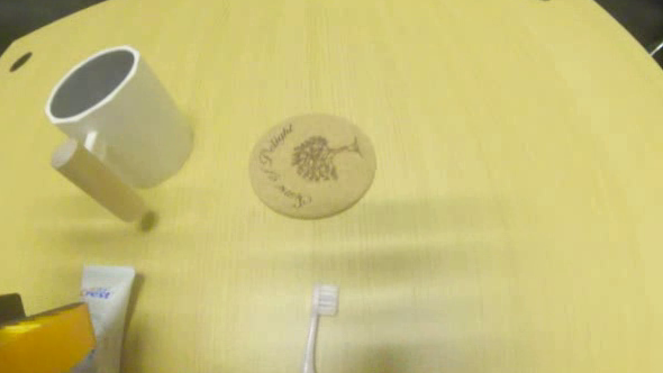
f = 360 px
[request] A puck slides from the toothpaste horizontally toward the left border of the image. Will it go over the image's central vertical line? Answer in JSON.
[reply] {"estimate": "no"}
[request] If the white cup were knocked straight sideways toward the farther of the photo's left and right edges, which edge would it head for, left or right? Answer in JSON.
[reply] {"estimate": "right"}
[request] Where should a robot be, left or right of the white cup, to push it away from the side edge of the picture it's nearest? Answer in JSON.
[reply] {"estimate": "left"}
